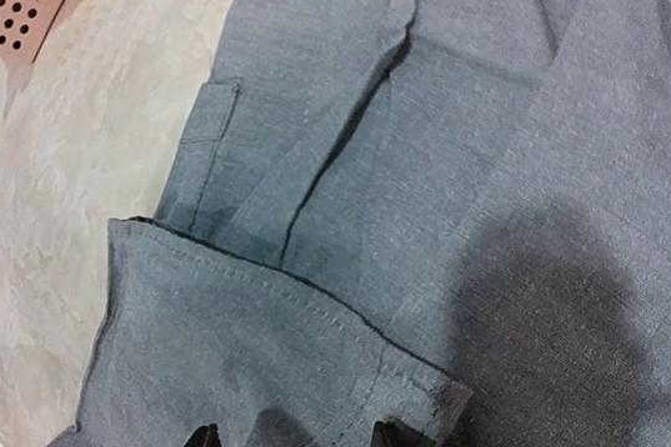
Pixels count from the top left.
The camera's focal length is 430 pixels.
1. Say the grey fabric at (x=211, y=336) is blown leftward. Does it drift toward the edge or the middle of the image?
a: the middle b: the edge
b: the edge
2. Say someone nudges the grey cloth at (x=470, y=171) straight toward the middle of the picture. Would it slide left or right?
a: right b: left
b: left
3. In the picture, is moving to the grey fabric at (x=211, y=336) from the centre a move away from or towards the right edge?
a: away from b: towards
a: away from
